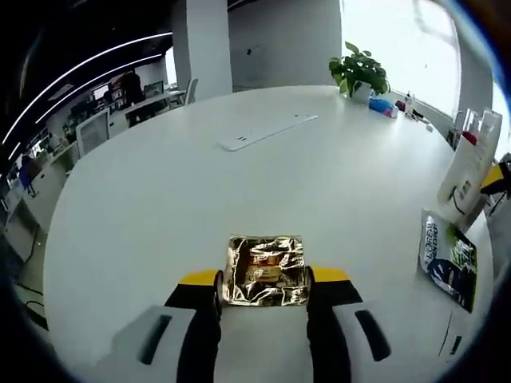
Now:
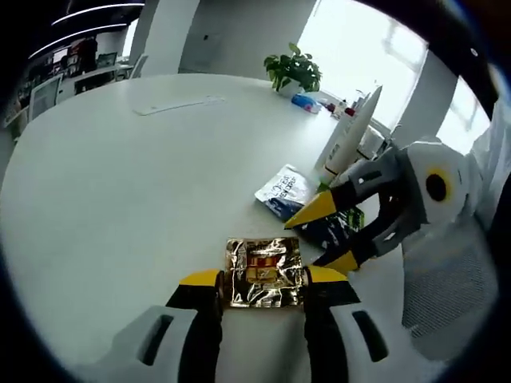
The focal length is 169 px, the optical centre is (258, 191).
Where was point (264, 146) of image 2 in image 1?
[394, 183]
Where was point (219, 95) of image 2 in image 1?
[304, 112]
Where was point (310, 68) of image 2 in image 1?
[375, 67]
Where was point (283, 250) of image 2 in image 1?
moved
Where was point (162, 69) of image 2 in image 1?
[216, 91]
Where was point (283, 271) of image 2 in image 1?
moved
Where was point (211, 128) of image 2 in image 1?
[332, 165]
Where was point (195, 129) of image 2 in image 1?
[315, 169]
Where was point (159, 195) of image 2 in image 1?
hidden
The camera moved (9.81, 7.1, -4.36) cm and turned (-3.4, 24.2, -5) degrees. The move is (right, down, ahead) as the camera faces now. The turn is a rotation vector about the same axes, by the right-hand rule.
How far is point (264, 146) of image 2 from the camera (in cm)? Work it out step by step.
In image 1: (394, 183)
Lens distortion: too large to triangulate
Depth ≈ 30.4 cm
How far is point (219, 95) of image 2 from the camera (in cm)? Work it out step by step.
In image 1: (304, 112)
Lens distortion: too large to triangulate
Depth ≈ 50.7 cm
